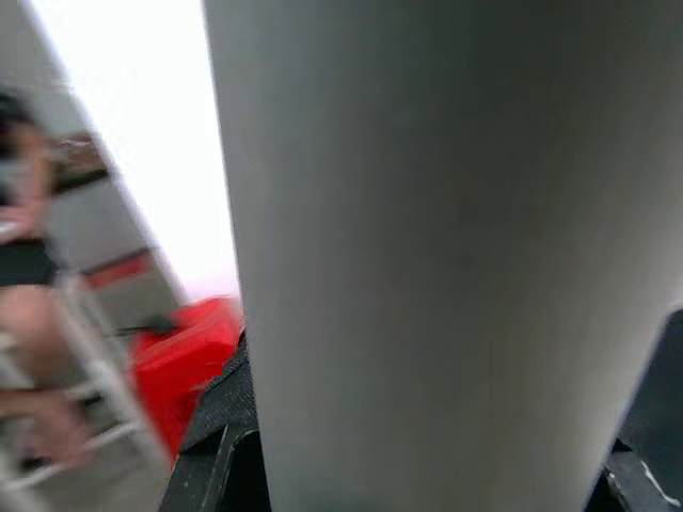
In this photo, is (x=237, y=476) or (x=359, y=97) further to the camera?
(x=237, y=476)

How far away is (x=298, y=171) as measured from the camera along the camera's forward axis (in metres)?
0.044

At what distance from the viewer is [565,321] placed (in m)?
0.046

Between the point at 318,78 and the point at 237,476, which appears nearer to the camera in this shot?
the point at 318,78

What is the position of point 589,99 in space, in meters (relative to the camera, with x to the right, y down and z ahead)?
(0.022, -0.014, 0.038)

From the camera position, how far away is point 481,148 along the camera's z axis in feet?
0.128

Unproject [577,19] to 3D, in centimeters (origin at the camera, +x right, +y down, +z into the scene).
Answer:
(2.0, -2.0, 3.6)

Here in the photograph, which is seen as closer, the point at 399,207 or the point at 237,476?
the point at 399,207

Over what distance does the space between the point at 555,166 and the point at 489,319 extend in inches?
0.66

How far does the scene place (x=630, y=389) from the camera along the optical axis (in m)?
0.059

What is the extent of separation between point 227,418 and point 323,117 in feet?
0.160

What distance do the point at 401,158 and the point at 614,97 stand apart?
19 mm

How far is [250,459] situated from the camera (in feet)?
0.215

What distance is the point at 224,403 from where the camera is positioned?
0.225 feet

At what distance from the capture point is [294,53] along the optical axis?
4.1 centimetres

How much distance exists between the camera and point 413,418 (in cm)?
5.4

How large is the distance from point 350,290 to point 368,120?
0.018 meters

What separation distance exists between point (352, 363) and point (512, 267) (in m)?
0.022

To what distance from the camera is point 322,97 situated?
41mm

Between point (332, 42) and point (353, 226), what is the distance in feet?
0.058

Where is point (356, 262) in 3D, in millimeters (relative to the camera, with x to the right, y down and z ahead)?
(1, 1, 46)
